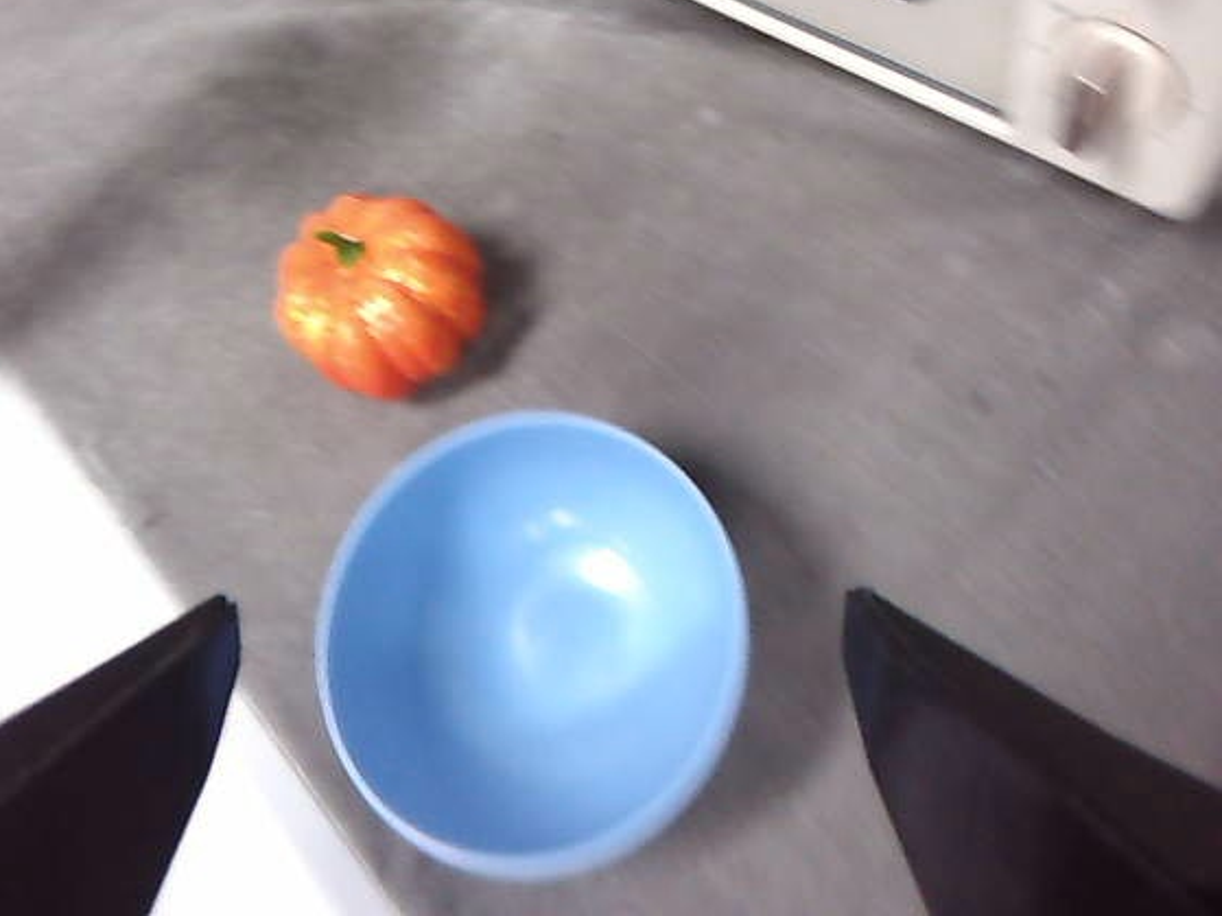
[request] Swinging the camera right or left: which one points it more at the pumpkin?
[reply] Left
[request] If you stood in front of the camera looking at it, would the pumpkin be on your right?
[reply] Yes
